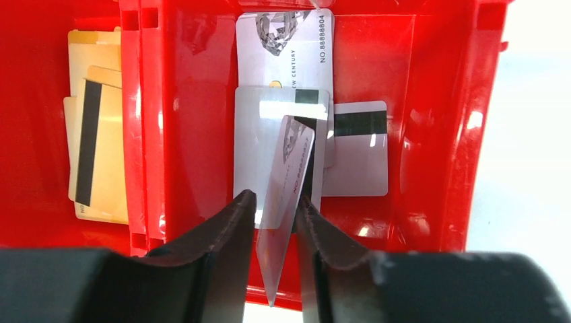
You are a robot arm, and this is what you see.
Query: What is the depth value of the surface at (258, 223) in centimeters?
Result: 17.2 cm from the camera.
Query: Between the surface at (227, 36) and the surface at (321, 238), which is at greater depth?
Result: The surface at (227, 36), it's more distant.
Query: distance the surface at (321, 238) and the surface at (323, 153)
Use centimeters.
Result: Roughly 8.1 cm in a straight line.
